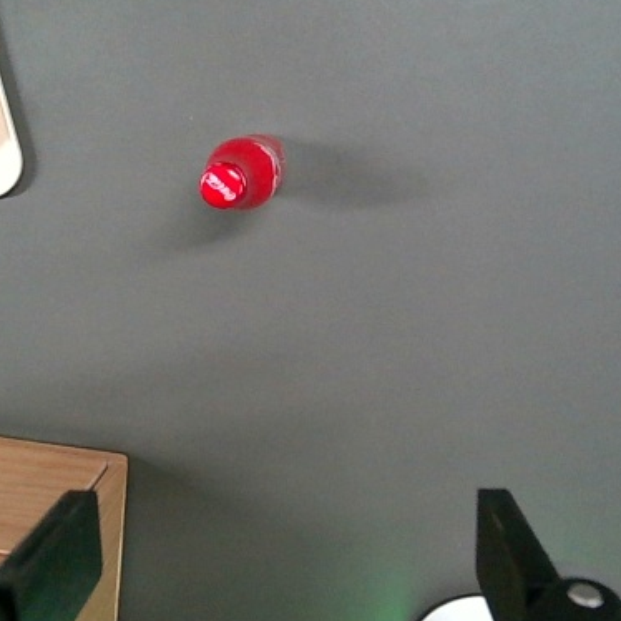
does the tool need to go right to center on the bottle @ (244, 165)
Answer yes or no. no
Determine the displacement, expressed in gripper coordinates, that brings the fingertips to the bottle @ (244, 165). left: 1.7 in; up: 3.7 in; forward: 11.1 in
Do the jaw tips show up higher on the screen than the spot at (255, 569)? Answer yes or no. yes
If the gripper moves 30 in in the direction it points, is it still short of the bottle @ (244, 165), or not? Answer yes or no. no
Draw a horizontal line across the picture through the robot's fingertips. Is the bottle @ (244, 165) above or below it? above
